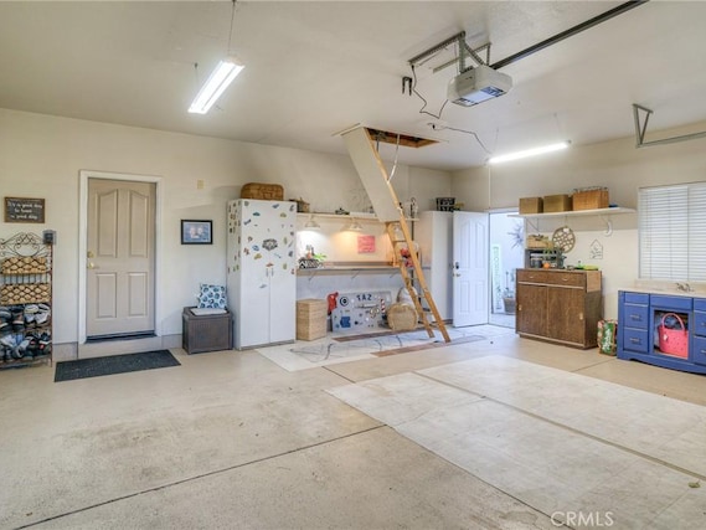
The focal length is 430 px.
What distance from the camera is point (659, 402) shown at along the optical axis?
3.92 m

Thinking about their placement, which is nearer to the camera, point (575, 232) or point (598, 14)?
point (598, 14)

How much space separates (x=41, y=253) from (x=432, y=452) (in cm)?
520

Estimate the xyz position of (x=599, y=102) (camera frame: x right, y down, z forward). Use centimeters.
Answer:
(273, -179, 466)

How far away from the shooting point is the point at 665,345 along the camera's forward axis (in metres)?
5.18

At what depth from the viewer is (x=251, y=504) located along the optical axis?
244cm

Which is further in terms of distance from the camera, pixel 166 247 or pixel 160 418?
pixel 166 247

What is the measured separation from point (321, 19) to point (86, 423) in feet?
11.9

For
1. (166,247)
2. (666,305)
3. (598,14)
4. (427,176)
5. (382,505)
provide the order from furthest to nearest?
(427,176) → (166,247) → (666,305) → (598,14) → (382,505)

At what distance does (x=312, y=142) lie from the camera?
669 cm

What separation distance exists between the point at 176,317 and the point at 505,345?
4814mm

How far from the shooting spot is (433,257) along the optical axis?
312 inches

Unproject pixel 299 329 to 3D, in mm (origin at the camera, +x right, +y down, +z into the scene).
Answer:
(-819, 999, 6733)

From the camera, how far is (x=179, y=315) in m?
6.33

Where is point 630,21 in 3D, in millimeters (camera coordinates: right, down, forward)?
(1992, -1742, 3019)

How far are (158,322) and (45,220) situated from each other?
6.07ft

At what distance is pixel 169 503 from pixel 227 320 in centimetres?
372

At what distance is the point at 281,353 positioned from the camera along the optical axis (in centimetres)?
588

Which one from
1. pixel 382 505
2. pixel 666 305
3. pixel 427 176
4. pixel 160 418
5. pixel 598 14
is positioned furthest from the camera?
pixel 427 176

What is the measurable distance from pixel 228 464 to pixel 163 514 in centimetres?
56

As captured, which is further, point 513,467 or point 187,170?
point 187,170

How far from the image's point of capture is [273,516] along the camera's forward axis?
2317mm

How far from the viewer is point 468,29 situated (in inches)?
127
